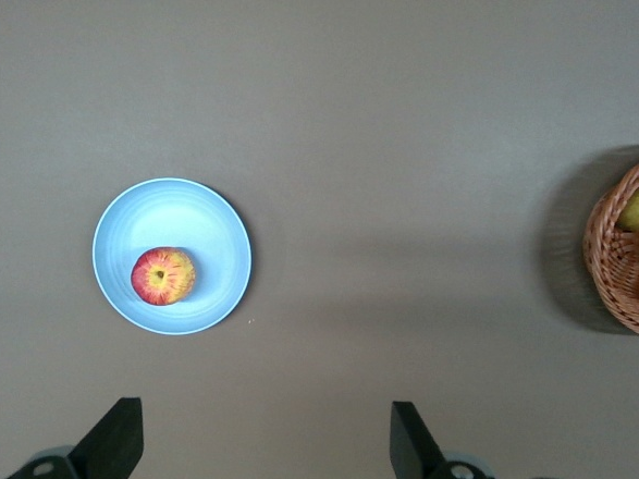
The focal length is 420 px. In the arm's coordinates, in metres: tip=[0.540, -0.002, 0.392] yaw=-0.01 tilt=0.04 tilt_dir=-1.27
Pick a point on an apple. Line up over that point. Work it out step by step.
Apple: pixel (163, 274)
Where the gripper would land: (282, 275)
Gap right in the image ≈ -0.139 m
Gap up in the image ≈ 0.012 m
Image right, in the arm's axes = (cos(yaw), sin(yaw)) = (cos(-0.01), sin(-0.01)) = (1.000, -0.010)
Image up, in the arm's axes = (-sin(yaw), cos(yaw)) = (0.010, 1.000)
Move = gap right × image right + gap up × image up = -0.139 × (1.000, -0.010) + 0.012 × (0.010, 1.000) = (-0.139, 0.013) m
Goal = tip + move = (0.540, -0.002) + (-0.139, 0.013) = (0.401, 0.011) m
Distance to move = √((-0.139)² + 0.013²) = 0.140 m
Already lined up (within 0.02 m)? 0.140 ≥ 0.02, so no
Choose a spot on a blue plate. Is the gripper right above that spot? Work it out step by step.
Blue plate: pixel (166, 211)
Where the gripper would land: (282, 275)
Gap right in the image ≈ -0.147 m
Gap up in the image ≈ 0.086 m
Image right, in the arm's axes = (cos(yaw), sin(yaw)) = (cos(-0.01), sin(-0.01)) = (1.000, -0.010)
Image up, in the arm's axes = (-sin(yaw), cos(yaw)) = (0.010, 1.000)
Move = gap right × image right + gap up × image up = -0.147 × (1.000, -0.010) + 0.086 × (0.010, 1.000) = (-0.146, 0.087) m
Goal = tip + move = (0.540, -0.002) + (-0.146, 0.087) = (0.394, 0.085) m
Distance to move = √((-0.146)² + 0.087²) = 0.170 m
Lined up (within 0.02 m)? 0.170 ≥ 0.02, so no
